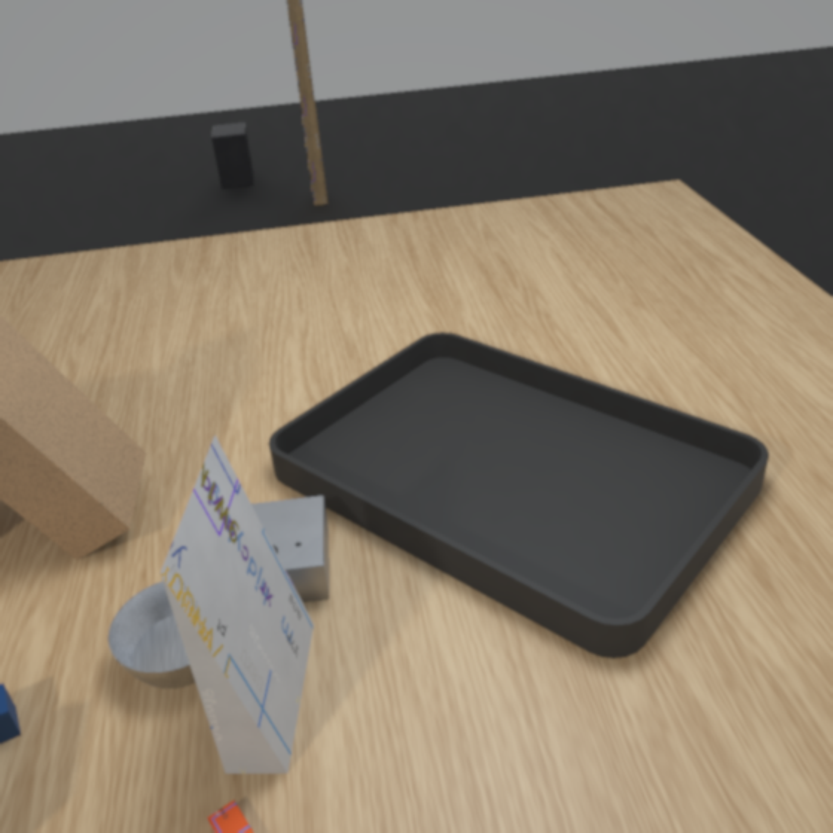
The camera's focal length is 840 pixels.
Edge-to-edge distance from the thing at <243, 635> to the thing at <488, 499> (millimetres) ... 87
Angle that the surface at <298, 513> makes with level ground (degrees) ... 0
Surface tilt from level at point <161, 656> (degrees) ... 0
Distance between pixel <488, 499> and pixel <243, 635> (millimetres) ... 246
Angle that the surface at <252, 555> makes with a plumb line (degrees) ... 13
